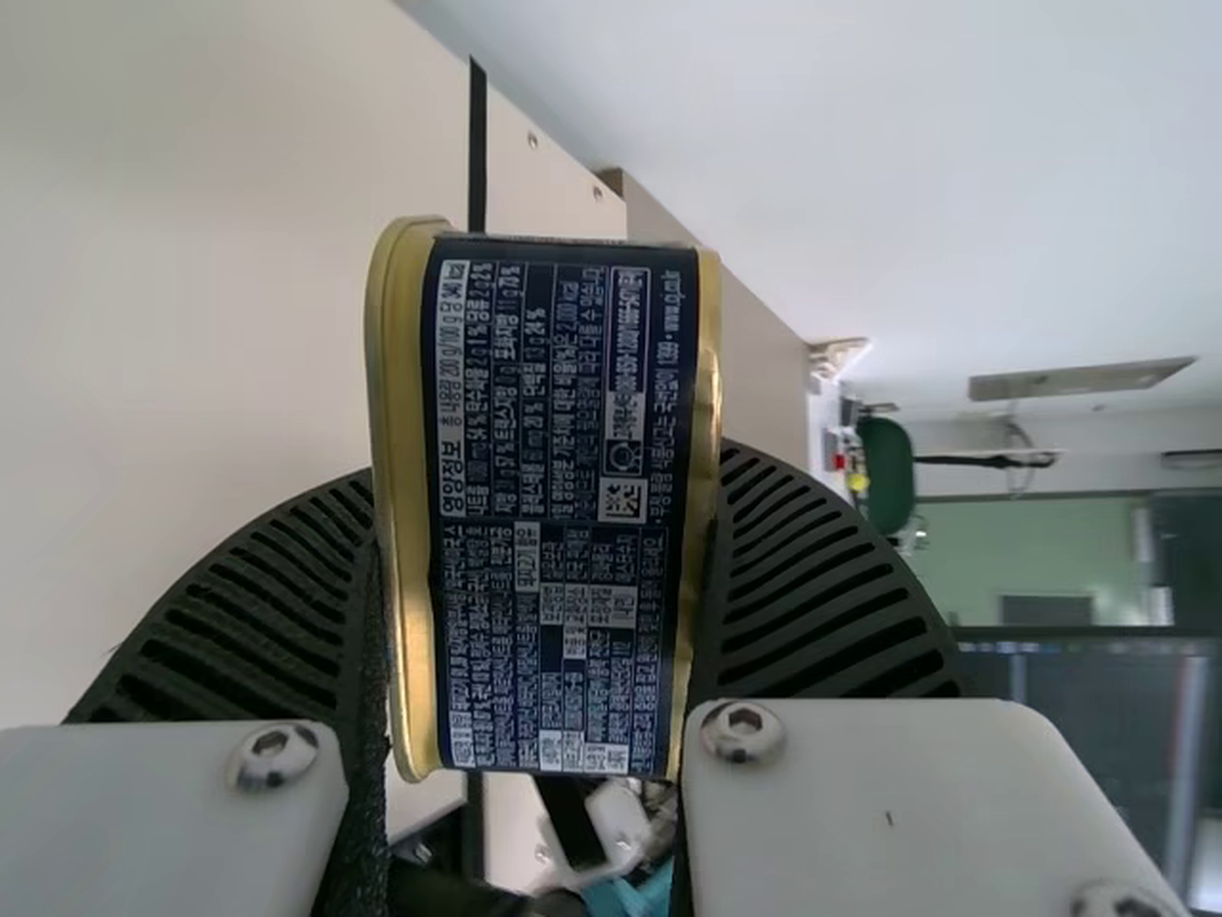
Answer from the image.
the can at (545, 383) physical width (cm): 4.8
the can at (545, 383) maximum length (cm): 8.2
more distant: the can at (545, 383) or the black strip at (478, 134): black strip
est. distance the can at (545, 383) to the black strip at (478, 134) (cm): 60.6
